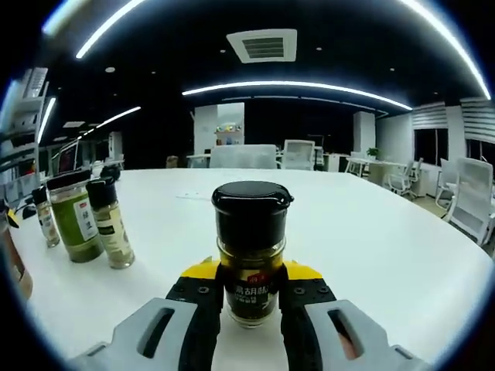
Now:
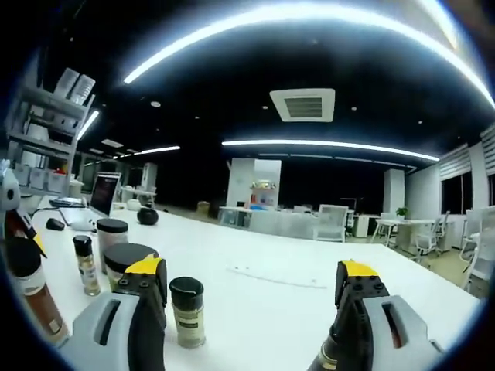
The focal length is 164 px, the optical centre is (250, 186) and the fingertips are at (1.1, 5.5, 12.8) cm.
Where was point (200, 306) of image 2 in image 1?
[114, 202]
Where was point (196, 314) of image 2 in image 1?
[109, 212]
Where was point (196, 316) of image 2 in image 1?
[109, 215]
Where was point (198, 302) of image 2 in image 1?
[110, 196]
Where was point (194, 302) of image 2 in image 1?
[106, 196]
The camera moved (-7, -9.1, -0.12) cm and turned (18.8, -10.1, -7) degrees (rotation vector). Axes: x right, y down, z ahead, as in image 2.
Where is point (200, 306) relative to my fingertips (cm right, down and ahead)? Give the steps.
Match in image 1: (114, 202)
Lens distortion: too large to triangulate
Depth ≈ 14.1 cm
Right of the camera ≈ -5.7 cm
Down from the camera ≈ 13.5 cm
Offset = (right, down, depth) - fingertips = (-5.7, 13.5, 14.1) - (1.1, 5.5, 12.8) = (-6.8, 8.0, 1.3) cm
Between the fingers? no
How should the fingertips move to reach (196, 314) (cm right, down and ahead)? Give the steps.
Match in image 1: (109, 212)
Lens distortion: too large to triangulate
Depth ≈ 13.4 cm
Right of the camera ≈ -6.0 cm
Down from the camera ≈ 14.3 cm
Offset = (right, down, depth) - fingertips = (-6.0, 14.3, 13.4) - (1.1, 5.5, 12.8) = (-7.1, 8.8, 0.6) cm
Between the fingers? no
